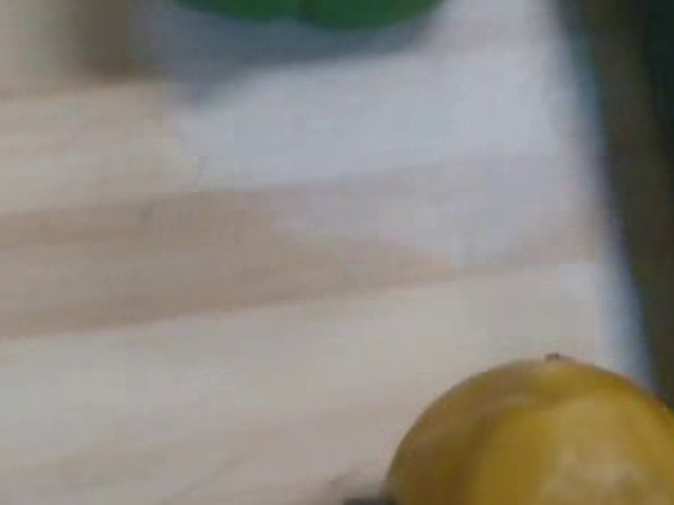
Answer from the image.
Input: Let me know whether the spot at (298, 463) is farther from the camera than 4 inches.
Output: yes
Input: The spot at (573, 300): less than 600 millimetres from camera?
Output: yes
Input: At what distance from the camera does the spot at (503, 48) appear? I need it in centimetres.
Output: 28.8 centimetres
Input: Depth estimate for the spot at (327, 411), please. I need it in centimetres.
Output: 25.7 centimetres
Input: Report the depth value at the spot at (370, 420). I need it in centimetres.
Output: 25.7 centimetres
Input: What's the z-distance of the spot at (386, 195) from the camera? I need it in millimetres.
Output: 273 millimetres
